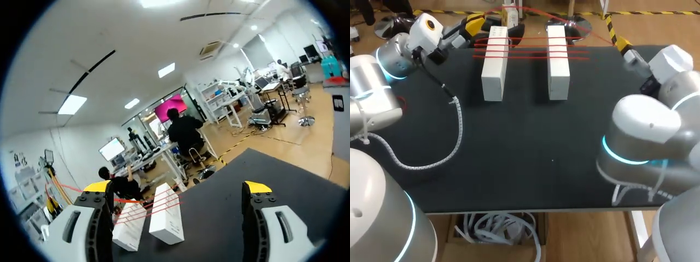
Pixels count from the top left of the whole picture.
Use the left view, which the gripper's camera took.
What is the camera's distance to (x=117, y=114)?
15.163ft

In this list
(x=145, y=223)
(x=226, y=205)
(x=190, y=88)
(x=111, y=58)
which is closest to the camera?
(x=226, y=205)

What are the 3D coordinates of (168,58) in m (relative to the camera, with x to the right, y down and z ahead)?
(-0.256, -2.109, 2.710)

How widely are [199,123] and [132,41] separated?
187.9cm

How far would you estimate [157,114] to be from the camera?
90.36 inches

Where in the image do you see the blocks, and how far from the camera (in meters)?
(167, 221), 0.288 meters

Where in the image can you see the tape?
(125, 200)

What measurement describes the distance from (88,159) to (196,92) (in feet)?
15.298

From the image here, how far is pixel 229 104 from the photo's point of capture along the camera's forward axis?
8.767 feet

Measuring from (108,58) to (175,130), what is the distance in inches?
70.06

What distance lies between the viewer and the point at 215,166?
1.931 metres

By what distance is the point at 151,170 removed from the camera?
3810mm

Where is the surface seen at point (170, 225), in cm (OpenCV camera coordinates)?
(-2.4, 29.4, 28.3)

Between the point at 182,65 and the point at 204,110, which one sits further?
the point at 204,110

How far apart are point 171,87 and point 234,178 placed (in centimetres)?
577.0

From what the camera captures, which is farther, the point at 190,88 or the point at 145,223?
the point at 190,88

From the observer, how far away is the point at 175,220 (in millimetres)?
335

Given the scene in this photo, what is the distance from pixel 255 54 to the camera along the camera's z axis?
3.493 metres

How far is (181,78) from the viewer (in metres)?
4.939
